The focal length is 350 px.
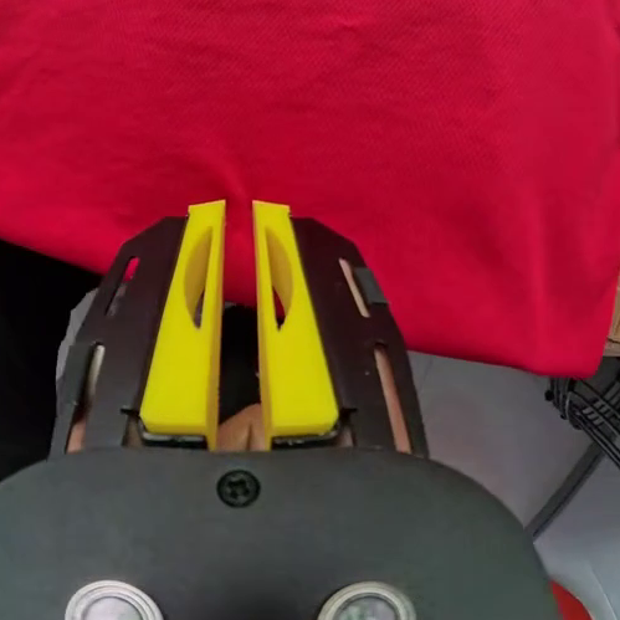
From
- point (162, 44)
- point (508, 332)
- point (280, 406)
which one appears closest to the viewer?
point (280, 406)

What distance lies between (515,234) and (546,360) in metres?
0.075

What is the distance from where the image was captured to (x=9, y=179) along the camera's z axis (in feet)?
0.475

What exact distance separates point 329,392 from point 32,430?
39.0 centimetres

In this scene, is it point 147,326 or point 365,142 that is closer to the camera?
point 147,326

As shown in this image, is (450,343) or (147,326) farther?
(450,343)

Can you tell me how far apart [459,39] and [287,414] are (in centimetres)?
18.6

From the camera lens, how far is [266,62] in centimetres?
13.7

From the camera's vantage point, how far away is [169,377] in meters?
0.068

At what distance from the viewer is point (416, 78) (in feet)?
0.466

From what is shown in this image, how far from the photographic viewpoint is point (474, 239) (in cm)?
16.6

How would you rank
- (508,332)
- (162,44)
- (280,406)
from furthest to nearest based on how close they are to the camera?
(508,332), (162,44), (280,406)

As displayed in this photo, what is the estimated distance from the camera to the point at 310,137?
15.2 centimetres

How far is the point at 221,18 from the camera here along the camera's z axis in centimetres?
12.6

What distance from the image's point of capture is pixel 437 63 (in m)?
0.139

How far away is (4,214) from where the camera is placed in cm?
15.0

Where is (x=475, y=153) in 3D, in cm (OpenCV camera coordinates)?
(8.6, -7.3, 15.4)

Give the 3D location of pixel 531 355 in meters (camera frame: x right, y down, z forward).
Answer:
(0.123, 0.031, 0.178)

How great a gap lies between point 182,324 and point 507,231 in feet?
0.539

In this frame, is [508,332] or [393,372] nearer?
[393,372]

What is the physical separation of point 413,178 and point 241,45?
108mm

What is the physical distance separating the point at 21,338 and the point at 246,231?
0.300 meters

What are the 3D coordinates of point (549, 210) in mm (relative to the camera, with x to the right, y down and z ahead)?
(133, -45, 163)
